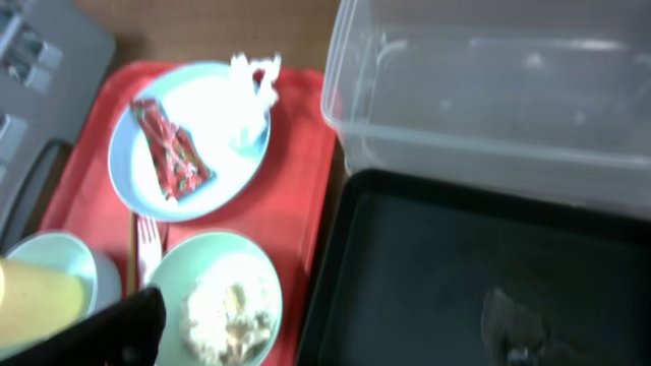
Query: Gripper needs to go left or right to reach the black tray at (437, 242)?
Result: Confirmed: right.
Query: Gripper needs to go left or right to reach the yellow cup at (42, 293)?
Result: Confirmed: left.
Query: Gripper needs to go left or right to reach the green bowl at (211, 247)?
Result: Confirmed: left.
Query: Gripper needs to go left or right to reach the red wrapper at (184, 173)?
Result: Confirmed: left.
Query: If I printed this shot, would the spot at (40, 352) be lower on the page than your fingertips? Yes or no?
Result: Yes.
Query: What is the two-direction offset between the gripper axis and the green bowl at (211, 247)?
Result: Aligning the claw with the green bowl at (211, 247) in gripper coordinates takes 99 millimetres to the left and 101 millimetres down.
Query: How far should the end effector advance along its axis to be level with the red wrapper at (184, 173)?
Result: Approximately 241 millimetres.
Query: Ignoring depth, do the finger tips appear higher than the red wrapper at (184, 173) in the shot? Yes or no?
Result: No.
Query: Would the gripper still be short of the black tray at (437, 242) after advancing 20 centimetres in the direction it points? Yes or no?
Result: No
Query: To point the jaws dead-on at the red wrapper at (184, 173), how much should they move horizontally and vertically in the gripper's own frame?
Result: The gripper should go 144 millimetres to the left and 62 millimetres down.
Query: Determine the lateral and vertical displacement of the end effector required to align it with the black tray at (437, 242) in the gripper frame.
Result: To center the black tray at (437, 242) on the tool axis, the gripper moves 100 millimetres to the right and 97 millimetres down.
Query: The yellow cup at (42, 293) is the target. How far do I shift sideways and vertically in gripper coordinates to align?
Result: The sideways and vertical offset from the gripper's axis to the yellow cup at (42, 293) is 238 millimetres to the left and 129 millimetres down.
